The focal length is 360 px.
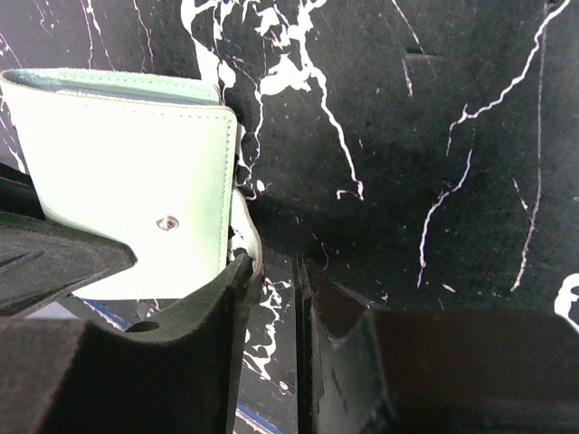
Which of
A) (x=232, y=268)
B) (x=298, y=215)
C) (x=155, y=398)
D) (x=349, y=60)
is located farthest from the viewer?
(x=298, y=215)

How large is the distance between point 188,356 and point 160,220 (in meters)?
0.11

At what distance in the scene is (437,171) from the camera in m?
0.10

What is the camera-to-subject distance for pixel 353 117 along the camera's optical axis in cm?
10.9

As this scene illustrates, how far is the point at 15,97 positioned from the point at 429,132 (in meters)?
0.13

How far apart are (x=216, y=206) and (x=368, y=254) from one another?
6.4 cm

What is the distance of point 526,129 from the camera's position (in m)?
0.09

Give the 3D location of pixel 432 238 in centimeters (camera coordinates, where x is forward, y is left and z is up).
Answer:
(11.6, -4.7, -0.6)

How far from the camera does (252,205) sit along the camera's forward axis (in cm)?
15.2

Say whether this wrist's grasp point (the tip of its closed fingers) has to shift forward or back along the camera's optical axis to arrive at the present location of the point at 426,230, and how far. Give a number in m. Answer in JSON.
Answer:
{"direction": "back", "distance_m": 0.034}

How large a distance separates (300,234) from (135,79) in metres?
0.08

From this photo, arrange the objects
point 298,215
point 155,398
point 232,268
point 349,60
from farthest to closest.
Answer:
point 298,215
point 232,268
point 349,60
point 155,398

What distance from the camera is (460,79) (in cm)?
8.9

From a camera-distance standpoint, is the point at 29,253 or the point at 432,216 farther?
the point at 29,253

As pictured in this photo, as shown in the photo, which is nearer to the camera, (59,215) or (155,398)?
(155,398)

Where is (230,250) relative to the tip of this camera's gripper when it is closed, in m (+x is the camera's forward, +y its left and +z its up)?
(0.027, 0.022, 0.002)

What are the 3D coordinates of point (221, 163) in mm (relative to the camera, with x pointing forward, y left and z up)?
(136, 26, 22)

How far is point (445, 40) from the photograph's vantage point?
86 millimetres

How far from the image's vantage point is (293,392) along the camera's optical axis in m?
0.22

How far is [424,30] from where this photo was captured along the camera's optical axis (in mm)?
87

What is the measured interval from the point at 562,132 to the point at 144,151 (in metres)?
0.13

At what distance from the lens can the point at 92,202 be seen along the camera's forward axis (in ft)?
0.47

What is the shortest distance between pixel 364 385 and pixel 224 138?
104mm

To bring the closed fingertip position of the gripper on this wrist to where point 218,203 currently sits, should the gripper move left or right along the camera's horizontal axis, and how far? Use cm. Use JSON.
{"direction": "left", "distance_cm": 2.2}

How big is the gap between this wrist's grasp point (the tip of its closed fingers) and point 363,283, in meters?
0.04

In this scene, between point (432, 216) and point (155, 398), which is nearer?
point (155, 398)

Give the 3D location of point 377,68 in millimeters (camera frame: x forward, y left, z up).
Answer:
(98, -24, 42)
